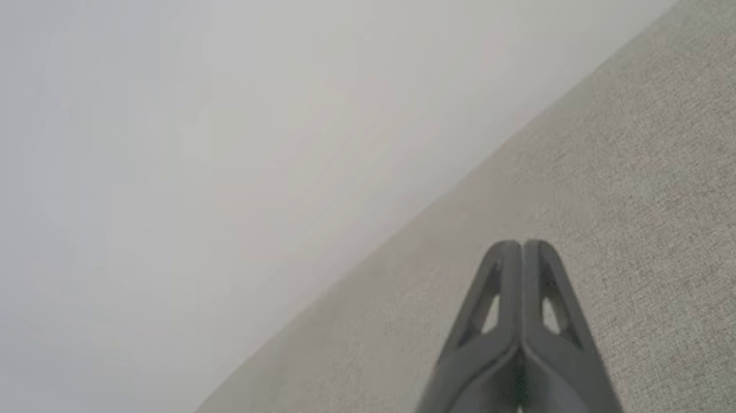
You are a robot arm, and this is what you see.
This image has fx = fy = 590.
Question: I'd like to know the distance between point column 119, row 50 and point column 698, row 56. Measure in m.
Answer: approximately 0.503 meters

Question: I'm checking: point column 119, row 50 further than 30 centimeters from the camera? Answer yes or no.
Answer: yes

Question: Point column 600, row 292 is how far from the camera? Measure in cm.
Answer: approximately 24.8 centimeters

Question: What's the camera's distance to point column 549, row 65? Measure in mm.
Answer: approximately 533 millimeters

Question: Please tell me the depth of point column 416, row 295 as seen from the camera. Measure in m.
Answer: approximately 0.403 meters

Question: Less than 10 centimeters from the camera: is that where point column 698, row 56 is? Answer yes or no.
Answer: no

